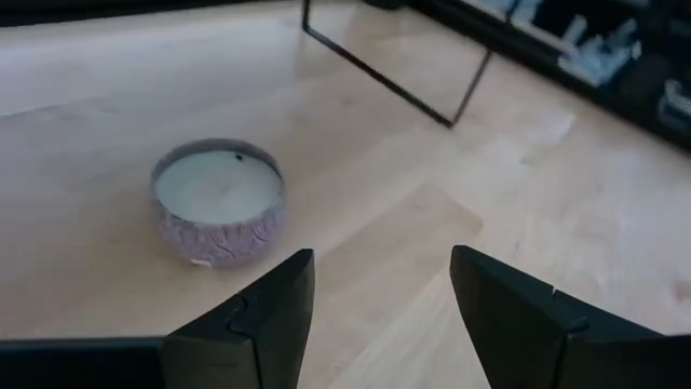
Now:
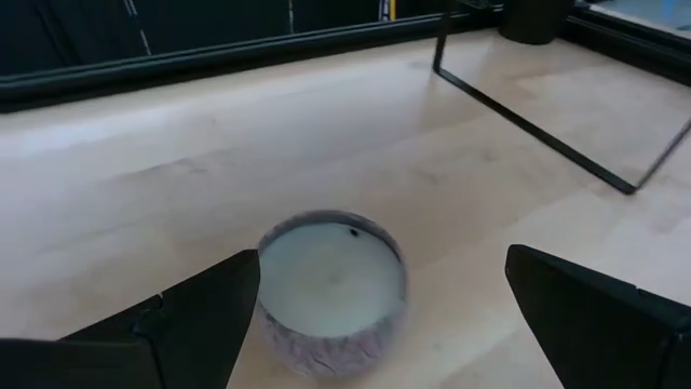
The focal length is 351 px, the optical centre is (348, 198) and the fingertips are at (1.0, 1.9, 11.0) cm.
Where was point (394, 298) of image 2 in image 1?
[275, 196]
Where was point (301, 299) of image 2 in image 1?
[199, 204]
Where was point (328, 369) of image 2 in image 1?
[229, 252]
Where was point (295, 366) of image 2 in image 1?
[200, 256]
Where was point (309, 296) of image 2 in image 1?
[206, 202]
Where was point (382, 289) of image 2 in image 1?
[265, 192]
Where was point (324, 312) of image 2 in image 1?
[219, 211]
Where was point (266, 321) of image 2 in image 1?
[171, 221]
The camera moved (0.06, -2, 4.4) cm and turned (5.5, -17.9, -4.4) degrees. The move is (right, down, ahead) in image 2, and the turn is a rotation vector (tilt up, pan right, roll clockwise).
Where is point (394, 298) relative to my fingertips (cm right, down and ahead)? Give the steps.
Match in image 1: (275, 196)
Lens distortion: small
Without the rotation = (275, 196) rotated by (-5.5, 17.9, 4.4) degrees = (385, 228)
Shift in y = 228 - 298 = -70 px
Pixels from centre = 228 - 198 = 30 px
Depth = (focal length * move down - pixels from centre * move ahead) / shift = (351 * (-2) - 30 * 4.4) / (-70) = (-702 - 132) / (-70) = -834 / (-70) = 11.9 cm
Right of the camera = (x - centre x) * depth / focal length = (394 - 348) * 11.9 / 351 = 1.6 cm
Down from the camera = (y - centre y) * depth / focal length = (298 - 198) * 11.9 / 351 = 3.4 cm
Offset = (right, down, depth) - fingertips = (1.6, 3.4, 11.9) - (1.0, 1.9, 11.0) = (0.6, 1.5, 0.9) cm
Would the fingertips close on that exact spot? maybe
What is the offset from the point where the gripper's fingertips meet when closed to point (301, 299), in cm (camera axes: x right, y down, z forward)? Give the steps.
Match in image 1: (199, 204)
Lens distortion: small
Without the rotation = (199, 204) rotated by (-5.5, 17.9, 4.4) degrees = (315, 230)
Shift in y = 230 - 299 = -69 px
Pixels from centre = 230 - 198 = 32 px
Depth = (focal length * move down - pixels from centre * move ahead) / shift = (351 * (-2) - 32 * 4.4) / (-69) = (-702 - 140.8) / (-69) = -842.8 / (-69) = 12.2 cm
Right of the camera = (x - centre x) * depth / focal length = (301 - 348) * 12.2 / 351 = -1.6 cm
Down from the camera = (y - centre y) * depth / focal length = (299 - 198) * 12.2 / 351 = 3.5 cm
Offset = (right, down, depth) - fingertips = (-1.6, 3.5, 12.2) - (1.0, 1.9, 11.0) = (-2.6, 1.6, 1.2) cm
Would the fingertips close on that exact spot? no
